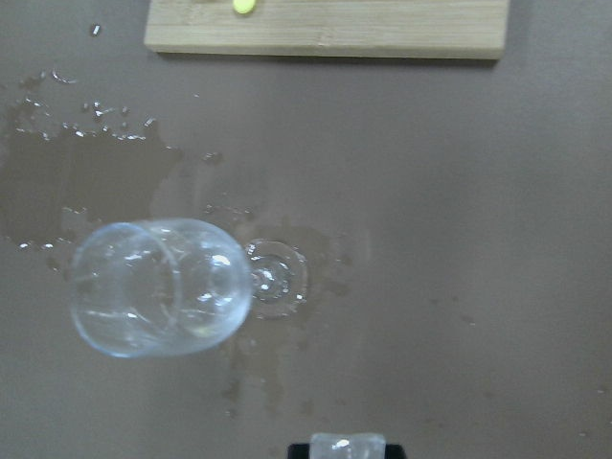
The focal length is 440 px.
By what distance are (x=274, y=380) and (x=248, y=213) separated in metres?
0.149

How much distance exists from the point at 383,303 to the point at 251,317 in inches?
4.63

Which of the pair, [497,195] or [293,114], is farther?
[293,114]

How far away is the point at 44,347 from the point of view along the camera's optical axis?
45.5 centimetres

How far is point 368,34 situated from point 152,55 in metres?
0.224

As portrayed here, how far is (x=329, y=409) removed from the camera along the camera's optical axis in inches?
14.44

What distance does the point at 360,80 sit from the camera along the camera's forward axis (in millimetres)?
385

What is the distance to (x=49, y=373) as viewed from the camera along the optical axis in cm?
45.1

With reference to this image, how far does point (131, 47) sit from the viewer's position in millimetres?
459

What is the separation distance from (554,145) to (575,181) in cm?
3.2

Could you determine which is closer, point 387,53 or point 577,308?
point 577,308

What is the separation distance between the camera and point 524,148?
0.343m

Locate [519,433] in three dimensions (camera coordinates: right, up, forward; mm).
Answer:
(157, -151, 326)

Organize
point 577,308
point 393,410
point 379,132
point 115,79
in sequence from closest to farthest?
point 577,308 < point 393,410 < point 379,132 < point 115,79

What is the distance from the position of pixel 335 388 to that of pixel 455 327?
0.110 meters

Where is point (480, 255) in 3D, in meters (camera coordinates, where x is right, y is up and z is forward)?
(0.136, -0.020, 0.345)

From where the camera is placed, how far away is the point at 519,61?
1.144 feet

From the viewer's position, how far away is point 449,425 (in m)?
0.340

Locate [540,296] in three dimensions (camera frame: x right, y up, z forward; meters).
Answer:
(0.175, -0.050, 0.330)

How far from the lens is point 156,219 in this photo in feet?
1.415

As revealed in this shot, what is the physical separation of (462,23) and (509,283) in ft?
0.678

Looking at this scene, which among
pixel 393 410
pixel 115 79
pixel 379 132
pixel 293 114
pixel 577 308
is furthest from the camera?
pixel 115 79
